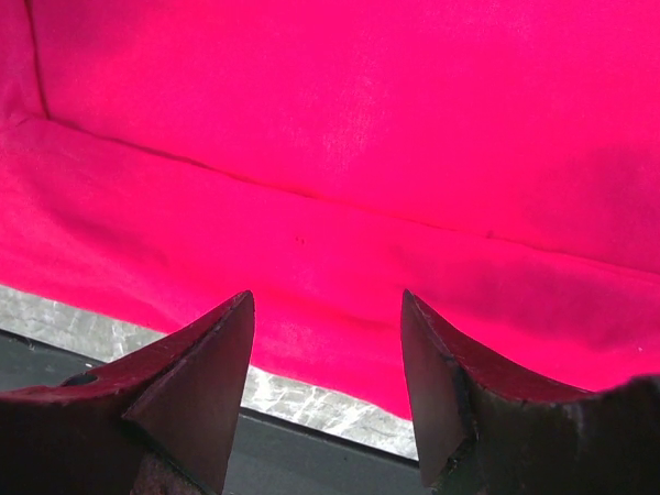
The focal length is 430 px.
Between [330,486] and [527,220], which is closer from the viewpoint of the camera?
[527,220]

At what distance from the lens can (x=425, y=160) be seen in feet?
0.591

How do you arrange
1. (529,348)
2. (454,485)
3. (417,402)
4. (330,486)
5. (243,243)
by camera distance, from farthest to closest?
(330,486)
(243,243)
(529,348)
(417,402)
(454,485)

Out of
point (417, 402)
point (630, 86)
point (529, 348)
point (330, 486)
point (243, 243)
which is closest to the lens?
point (417, 402)

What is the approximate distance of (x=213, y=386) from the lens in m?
0.105

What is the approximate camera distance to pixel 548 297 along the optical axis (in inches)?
7.21

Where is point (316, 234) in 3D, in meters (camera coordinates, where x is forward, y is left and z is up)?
(0.201, 0.006, 0.006)

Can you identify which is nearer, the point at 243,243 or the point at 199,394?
the point at 199,394

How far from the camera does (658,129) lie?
15.6 centimetres

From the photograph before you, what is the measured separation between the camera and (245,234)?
0.690 feet

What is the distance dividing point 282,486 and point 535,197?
0.220m

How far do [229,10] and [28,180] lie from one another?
0.143m

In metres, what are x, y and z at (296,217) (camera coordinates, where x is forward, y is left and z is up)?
(0.202, 0.015, 0.014)

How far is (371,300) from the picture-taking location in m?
0.205

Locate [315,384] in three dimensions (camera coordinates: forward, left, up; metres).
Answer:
(0.222, 0.008, -0.070)

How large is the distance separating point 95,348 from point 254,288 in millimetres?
123

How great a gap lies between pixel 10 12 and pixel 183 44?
0.086 m

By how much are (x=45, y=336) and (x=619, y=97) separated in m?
0.329

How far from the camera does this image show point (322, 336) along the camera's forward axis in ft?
0.703

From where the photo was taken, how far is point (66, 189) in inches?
8.94

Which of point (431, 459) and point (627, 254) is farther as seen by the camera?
point (627, 254)

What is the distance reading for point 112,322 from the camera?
0.256m

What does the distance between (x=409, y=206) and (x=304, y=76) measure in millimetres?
71
